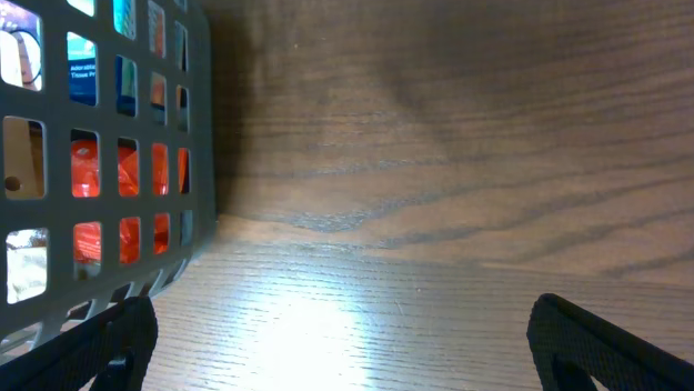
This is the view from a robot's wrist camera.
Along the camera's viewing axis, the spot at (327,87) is 23.7 centimeters out.
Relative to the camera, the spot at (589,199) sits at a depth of 20.6 centimeters.
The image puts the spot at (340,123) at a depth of 23.6 centimeters.
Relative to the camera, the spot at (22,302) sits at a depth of 11.0 centimeters.
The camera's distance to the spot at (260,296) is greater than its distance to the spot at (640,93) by 5.0 centimeters.
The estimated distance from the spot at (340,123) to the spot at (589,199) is 15.4 centimeters.
